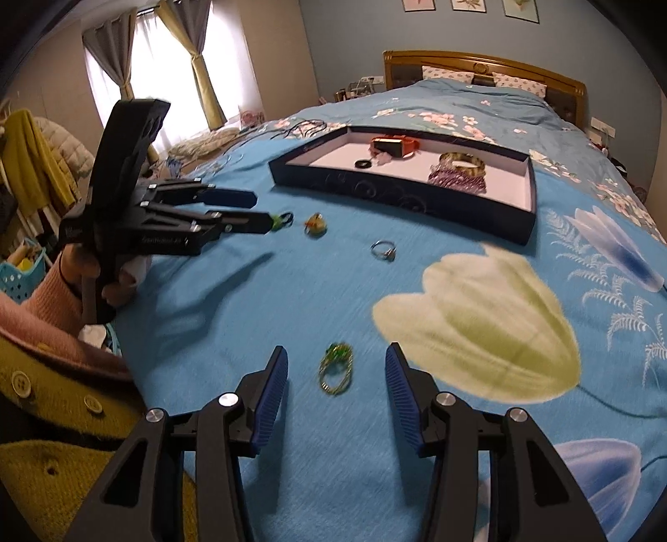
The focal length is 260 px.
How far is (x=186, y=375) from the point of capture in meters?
0.139

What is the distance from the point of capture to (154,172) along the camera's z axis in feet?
5.135

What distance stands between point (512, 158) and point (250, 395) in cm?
38.3

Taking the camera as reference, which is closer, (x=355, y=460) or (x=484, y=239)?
(x=355, y=460)

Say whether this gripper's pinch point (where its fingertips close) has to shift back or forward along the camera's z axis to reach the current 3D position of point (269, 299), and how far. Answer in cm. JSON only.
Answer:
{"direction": "forward", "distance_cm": 4.4}

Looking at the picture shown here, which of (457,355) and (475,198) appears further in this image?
(475,198)

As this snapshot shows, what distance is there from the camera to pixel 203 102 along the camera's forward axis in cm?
176.6

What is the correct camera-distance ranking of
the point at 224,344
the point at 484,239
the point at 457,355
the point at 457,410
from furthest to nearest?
the point at 484,239
the point at 224,344
the point at 457,355
the point at 457,410

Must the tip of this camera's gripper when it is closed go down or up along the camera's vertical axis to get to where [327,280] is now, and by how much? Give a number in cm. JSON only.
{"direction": "up", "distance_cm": 4.2}

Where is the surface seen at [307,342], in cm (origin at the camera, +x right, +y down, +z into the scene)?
(-1.6, 3.1, 14.5)

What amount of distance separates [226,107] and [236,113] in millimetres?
165

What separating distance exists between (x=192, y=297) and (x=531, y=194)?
32.8cm

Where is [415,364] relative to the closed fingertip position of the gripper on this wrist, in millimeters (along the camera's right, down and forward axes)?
(41, 3, -5)

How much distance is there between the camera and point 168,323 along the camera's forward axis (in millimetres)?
174

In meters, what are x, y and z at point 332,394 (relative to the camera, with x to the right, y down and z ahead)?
(-0.001, 0.053, 0.121)

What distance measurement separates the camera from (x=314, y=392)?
0.123m

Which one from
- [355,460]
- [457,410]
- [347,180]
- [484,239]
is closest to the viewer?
[457,410]

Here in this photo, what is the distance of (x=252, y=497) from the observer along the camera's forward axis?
3.43 inches

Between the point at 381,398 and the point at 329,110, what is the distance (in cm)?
140.2

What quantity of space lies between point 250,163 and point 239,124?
242.5cm

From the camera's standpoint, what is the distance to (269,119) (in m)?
2.120

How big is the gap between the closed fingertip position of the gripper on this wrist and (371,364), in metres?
0.018

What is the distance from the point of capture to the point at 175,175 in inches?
65.67

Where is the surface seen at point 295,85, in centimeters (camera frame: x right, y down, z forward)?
(-42.2, -219.5, 209.6)

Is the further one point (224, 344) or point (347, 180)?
point (347, 180)

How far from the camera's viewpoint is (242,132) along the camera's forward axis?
203.0 centimetres

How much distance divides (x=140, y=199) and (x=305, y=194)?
6.90 inches
